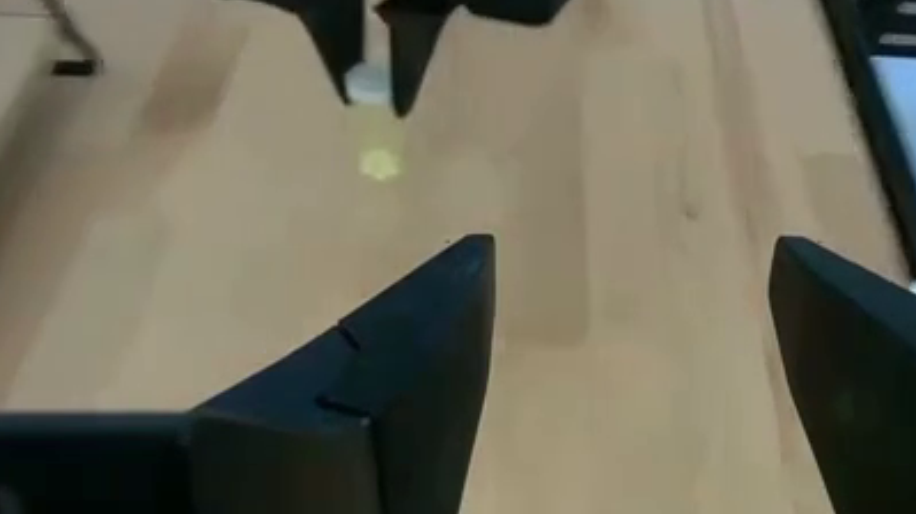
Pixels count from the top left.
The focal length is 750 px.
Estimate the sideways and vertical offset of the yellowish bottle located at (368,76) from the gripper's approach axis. 104 mm to the left and 32 mm down.
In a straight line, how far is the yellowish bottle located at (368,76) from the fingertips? 266 mm.
